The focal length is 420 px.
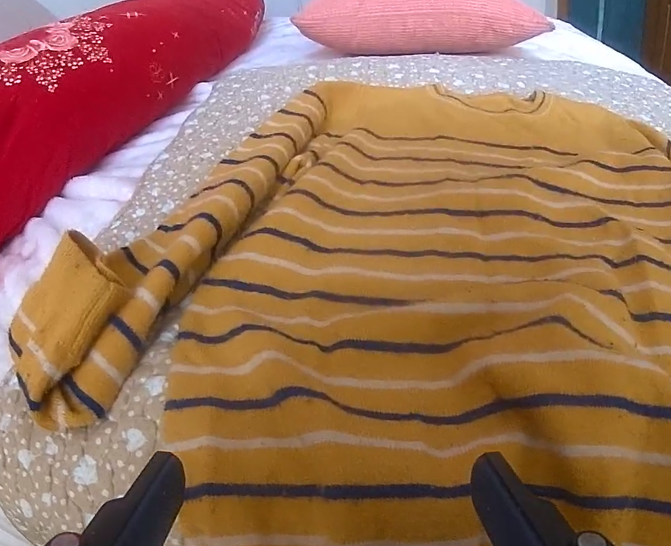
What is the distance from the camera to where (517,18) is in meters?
0.526

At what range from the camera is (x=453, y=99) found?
41.8 centimetres

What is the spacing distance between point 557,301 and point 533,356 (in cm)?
3.5

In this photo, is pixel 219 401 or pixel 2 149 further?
pixel 2 149

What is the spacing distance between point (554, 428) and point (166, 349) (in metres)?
0.191

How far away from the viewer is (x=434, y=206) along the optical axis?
0.269m

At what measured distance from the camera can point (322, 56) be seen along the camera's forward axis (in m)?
0.687

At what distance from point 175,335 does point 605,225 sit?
0.908 ft

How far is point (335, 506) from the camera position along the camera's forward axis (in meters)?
0.128

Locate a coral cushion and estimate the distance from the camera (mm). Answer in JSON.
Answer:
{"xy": [420, 13], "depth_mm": 550}

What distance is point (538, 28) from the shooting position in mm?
528

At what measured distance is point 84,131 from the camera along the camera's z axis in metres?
0.402

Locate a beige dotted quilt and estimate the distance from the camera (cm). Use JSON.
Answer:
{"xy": [76, 465], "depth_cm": 16.4}

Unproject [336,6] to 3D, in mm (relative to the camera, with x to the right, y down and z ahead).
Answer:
(4, -426, 561)

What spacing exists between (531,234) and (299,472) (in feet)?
0.635

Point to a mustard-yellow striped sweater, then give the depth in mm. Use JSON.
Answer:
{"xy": [468, 322], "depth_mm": 187}

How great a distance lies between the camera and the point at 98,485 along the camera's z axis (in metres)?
0.158

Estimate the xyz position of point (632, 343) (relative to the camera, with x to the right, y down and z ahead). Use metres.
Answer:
(0.148, 0.028, 0.166)

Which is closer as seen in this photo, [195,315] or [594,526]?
[594,526]

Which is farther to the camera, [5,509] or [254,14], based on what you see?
[254,14]
